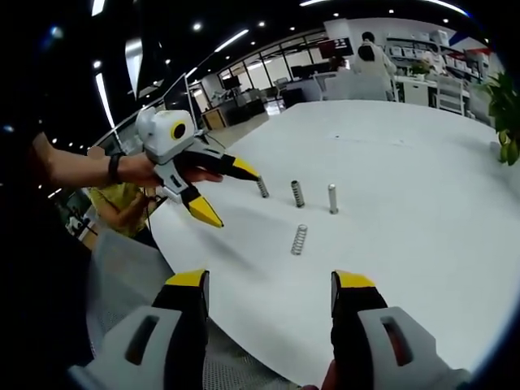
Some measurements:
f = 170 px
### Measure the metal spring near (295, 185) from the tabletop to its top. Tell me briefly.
It stands 0.057 m high.

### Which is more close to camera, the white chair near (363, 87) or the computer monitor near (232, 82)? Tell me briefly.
The white chair, by the look of it.

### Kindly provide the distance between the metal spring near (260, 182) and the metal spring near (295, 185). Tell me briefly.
About 0.093 m apart.

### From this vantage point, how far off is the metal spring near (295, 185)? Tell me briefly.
Maybe 0.302 m.

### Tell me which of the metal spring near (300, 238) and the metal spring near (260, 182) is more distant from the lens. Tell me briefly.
The metal spring near (260, 182) lies farther out.

